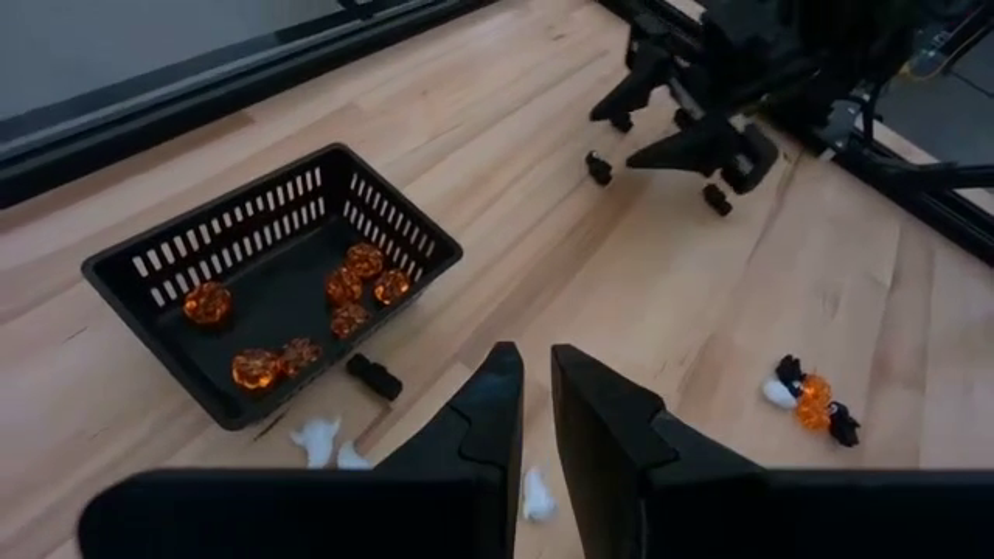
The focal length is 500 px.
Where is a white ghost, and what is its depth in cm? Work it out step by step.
Position in the image: (316, 435)
Endpoints: (311, 421), (332, 456)
Apparent span = sqrt((332 - 311)^2 + (456 - 421)^2) = 41 px
True span: about 2.1 cm
Depth = focal length * true span / apparent span = 500 * 2.1 / 41 = 25.6 cm
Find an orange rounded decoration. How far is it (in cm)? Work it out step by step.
Position in the image: (208, 297)
Endpoints: (207, 283), (207, 323)
Apparent span = 323 - 283 = 40 px
True span: about 2.3 cm
Depth = focal length * true span / apparent span = 500 * 2.3 / 40 = 28.8 cm
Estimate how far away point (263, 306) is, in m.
0.30
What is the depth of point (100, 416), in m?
0.24
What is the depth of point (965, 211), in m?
0.62
